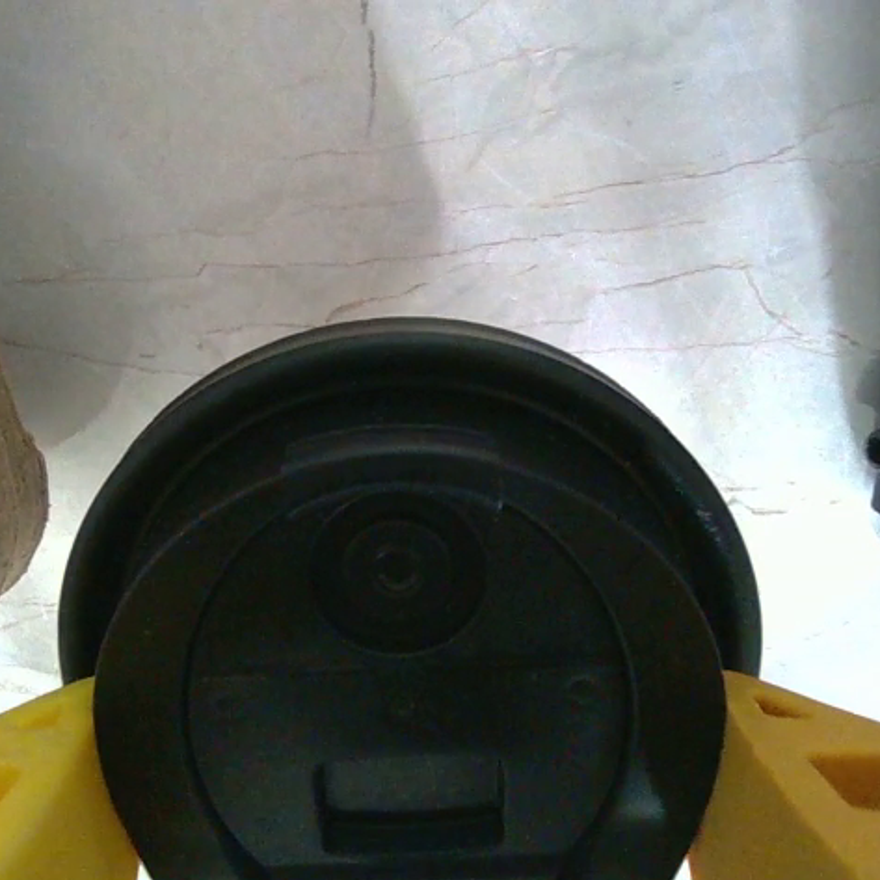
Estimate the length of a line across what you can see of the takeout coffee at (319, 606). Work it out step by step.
True size ≈ 8.4 cm
Edge pixels: (62, 606), (756, 606)
Size in pixels = 756 − 62 = 694 px
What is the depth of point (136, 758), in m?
0.08
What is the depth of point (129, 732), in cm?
7.8
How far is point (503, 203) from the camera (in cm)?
18.5
